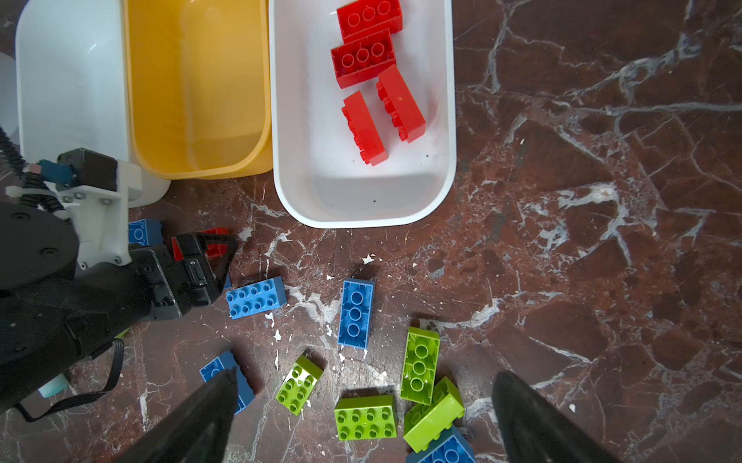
Q1. With pixel rows counted downward from the top edge, which has the smaller row number, the blue brick @ 251,299 or the red lego @ 361,58?
A1. The red lego.

Q2. Rotating the picture 90 degrees counterclockwise, which would sit farther right, the red lego @ 361,58 or the blue brick @ 251,299?
A2. The blue brick.

Q3. Does the left half of the photo contain less or more of the yellow tub @ 197,44 than the right half?
A3. More.

Q4. Which way does the blue brick @ 251,299 travel if it's shoved inward, toward the photo's middle, right or left?
A4. Right.

